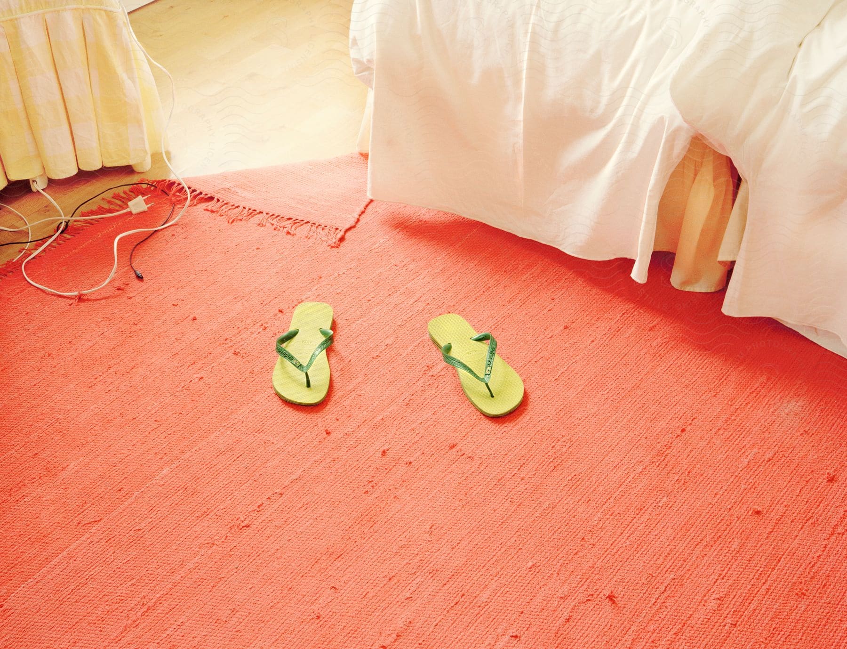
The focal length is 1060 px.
the green flip flop strap at (465, 367), width
I need it in m. No need to be exact. Digits only.
0.1

Let's figure out how wide the yellow flip flop sole at (478, 364) is. I need it in m. No need to be exact. Digits only.
0.1

How far does the camera sit from the yellow flip flop sole at (478, 364) (m)? No need to be exact. Digits only.
1.8

